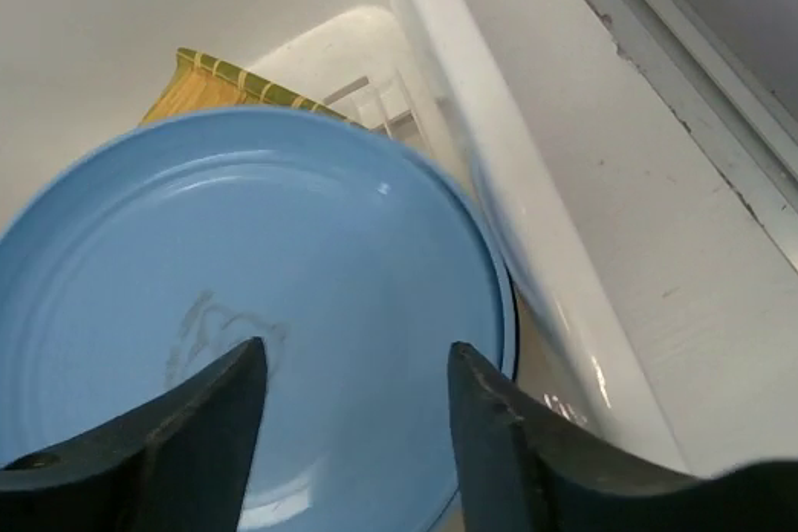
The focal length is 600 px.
How far do I need to slide sideways to line up with the light blue plate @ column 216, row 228 in centimeters? 5.9 cm left.
How far ahead, along the approach direction, is the light blue plate from the gripper fingers in centimeters? 8.6 cm.
